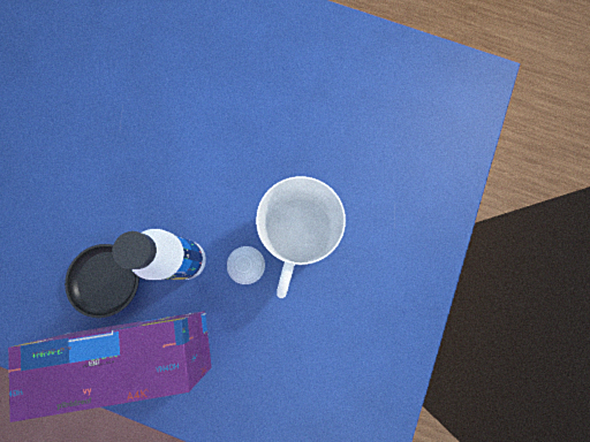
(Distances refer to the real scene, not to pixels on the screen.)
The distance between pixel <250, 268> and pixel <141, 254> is 128 millimetres.
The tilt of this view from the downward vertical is 10 degrees.
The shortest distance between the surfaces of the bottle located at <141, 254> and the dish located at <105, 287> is 29 millimetres.
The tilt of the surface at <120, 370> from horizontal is 0 degrees.
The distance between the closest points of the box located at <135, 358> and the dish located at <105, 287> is 11 millimetres.
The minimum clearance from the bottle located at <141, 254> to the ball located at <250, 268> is 30 millimetres.
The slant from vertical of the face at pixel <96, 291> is 90 degrees.
